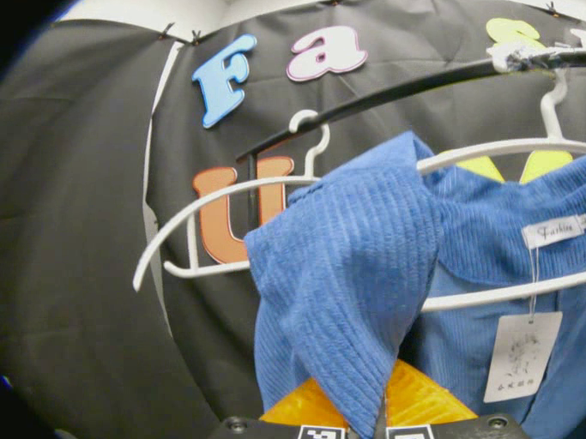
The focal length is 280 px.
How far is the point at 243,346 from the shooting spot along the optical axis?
0.684m

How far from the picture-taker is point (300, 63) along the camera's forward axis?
0.634 m

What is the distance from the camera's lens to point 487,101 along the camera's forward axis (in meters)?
0.449

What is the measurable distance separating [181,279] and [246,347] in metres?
0.288

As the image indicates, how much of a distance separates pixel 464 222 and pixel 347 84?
58.2cm

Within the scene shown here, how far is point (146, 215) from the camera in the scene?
29.48 inches

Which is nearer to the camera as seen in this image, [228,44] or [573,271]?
[573,271]

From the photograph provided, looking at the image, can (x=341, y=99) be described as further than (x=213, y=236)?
No

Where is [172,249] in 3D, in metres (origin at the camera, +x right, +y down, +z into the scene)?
(-0.370, 0.092, 0.767)

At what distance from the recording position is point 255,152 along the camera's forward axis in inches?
16.06

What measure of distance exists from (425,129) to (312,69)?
1.133 feet

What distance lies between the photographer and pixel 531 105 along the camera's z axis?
40.3cm

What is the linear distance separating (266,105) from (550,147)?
0.668 metres

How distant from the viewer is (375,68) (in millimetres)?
555

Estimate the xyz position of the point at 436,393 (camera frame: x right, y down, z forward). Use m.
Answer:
(0.050, 0.077, 0.075)

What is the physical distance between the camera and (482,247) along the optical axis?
0.410 ft

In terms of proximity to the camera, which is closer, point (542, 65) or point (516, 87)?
point (542, 65)

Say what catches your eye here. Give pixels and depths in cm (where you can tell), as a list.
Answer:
- rail (422, 83): 17.1 cm
- downward-hanging jacket (345, 280)
